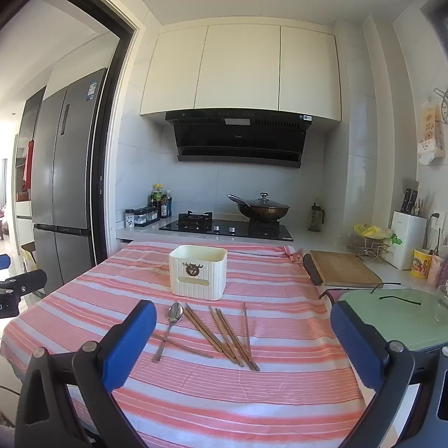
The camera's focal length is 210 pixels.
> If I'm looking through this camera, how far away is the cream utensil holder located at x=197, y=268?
Maybe 577 millimetres.
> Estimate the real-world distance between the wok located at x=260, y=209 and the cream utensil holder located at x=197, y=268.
Close to 669 millimetres.
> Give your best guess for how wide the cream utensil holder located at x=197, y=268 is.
About 166 millimetres across.
